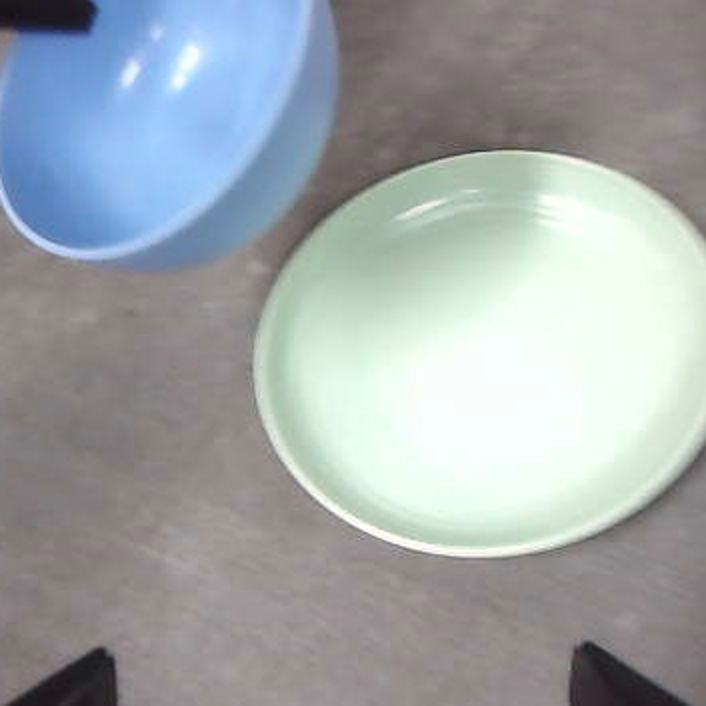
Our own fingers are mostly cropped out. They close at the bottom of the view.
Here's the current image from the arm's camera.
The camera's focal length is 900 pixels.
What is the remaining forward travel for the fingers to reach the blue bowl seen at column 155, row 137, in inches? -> Approximately 11.3 in.
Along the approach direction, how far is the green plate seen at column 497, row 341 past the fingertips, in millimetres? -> Approximately 298 mm.
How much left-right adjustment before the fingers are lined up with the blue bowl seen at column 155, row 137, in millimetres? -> 77 mm left.
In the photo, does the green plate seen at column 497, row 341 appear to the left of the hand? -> No.
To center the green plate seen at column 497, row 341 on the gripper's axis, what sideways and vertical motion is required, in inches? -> 2.8 in right, 1.0 in down.
